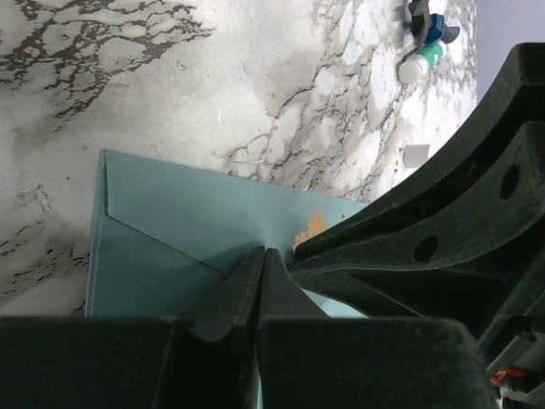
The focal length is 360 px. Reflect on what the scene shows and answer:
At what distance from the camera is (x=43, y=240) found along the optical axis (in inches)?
3.53

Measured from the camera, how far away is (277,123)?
162 mm

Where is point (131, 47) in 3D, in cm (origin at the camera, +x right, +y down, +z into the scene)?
(-4.1, -4.5, 10.5)

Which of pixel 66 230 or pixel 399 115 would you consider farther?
pixel 399 115

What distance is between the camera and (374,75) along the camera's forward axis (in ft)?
0.799

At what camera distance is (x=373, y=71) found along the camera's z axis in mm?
243

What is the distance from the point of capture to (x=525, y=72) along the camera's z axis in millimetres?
88

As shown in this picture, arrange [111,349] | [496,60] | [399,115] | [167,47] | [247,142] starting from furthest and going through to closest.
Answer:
[496,60]
[399,115]
[247,142]
[167,47]
[111,349]

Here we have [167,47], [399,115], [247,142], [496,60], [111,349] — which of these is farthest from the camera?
[496,60]

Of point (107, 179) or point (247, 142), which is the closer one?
point (107, 179)

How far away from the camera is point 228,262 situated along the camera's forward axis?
140 mm

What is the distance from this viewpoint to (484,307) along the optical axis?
109 mm

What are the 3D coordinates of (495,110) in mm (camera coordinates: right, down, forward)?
(61, -26, 98)

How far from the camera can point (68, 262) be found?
0.310 ft

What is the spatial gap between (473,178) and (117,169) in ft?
0.346

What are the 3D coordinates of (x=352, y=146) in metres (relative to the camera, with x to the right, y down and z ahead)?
(0.049, -0.036, 0.223)

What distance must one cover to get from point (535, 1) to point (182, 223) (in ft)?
2.060

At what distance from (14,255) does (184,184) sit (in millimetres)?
52

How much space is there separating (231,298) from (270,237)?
7.0 centimetres

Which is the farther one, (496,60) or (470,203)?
(496,60)

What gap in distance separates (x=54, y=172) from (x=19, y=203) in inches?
0.42

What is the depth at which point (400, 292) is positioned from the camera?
0.433 ft
